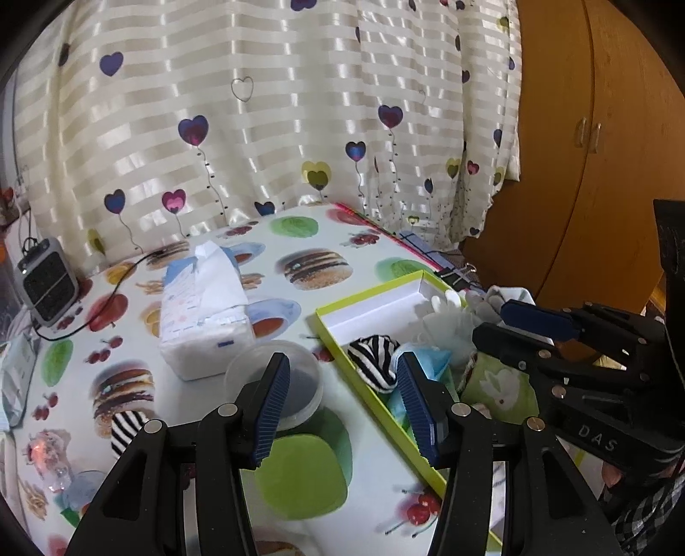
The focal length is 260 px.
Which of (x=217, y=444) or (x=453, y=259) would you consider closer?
(x=217, y=444)

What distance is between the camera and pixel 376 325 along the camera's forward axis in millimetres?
287

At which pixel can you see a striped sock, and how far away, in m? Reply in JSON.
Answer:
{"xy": [373, 359], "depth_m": 0.197}

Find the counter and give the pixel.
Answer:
[300,428]

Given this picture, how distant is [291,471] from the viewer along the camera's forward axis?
0.384 ft

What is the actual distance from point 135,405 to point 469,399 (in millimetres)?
305

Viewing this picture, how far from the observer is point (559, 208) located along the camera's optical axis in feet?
2.02

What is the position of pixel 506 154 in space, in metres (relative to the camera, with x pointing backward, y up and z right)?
(-0.669, 0.453, 0.547)

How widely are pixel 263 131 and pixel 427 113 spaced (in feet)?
1.48

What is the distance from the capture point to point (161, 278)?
349 millimetres

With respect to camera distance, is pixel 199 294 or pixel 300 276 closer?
pixel 199 294

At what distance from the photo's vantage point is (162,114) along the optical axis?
1.035ft

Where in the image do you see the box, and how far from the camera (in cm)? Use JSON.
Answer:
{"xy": [368, 295], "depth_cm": 28.7}

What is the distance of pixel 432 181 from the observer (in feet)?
2.36

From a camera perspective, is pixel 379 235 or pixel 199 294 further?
pixel 379 235

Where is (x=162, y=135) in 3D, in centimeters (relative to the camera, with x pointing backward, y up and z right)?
(-34.0, 28.7, -33.2)

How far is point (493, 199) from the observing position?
2.684 feet

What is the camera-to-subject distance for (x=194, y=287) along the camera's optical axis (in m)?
0.21

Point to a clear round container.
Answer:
(303,385)

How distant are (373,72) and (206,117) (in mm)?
384

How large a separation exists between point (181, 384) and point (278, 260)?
23.3 cm

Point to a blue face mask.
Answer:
(424, 359)
